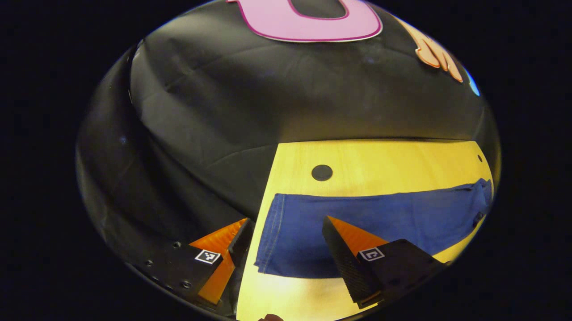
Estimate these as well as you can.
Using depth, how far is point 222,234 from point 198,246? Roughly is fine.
3 centimetres.
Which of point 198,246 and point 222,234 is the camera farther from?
Point 222,234.
